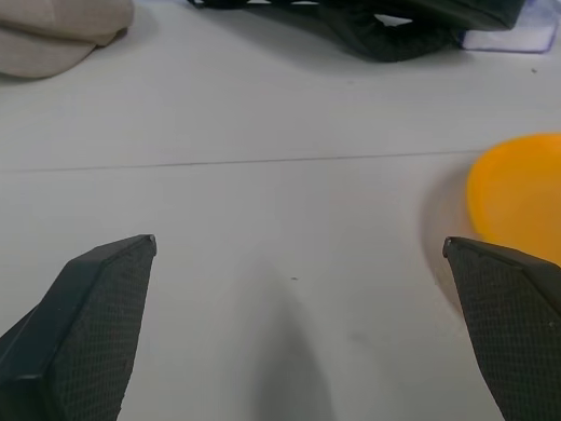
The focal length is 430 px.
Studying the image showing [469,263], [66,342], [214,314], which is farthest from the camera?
[214,314]

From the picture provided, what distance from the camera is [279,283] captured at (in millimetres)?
174

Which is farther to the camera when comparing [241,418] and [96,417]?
[241,418]

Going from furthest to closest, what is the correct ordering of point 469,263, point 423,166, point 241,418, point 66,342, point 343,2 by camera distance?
point 343,2 > point 423,166 > point 241,418 > point 469,263 > point 66,342

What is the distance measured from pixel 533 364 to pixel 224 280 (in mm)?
120

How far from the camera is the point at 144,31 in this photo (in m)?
0.438

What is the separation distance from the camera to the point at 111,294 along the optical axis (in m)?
0.074

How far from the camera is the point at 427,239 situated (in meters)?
0.203

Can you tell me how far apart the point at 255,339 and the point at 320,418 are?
3.5 centimetres

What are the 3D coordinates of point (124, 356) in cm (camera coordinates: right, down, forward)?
(-2.9, 2.8, 7.8)

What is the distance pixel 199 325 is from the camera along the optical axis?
0.505 feet

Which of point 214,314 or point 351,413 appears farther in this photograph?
point 214,314

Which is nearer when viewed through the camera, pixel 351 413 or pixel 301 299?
pixel 351 413

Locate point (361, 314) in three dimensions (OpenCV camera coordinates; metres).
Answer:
(0.031, 0.040, 0.164)

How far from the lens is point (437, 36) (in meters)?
0.419

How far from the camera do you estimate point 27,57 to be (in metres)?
0.321

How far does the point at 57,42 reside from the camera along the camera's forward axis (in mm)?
347

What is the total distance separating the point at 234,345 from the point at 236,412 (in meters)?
0.024

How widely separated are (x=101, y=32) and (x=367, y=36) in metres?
0.233

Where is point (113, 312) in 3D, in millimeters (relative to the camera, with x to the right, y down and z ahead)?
(-30, 18, 74)

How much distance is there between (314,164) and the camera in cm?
24.9

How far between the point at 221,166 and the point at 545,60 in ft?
1.259
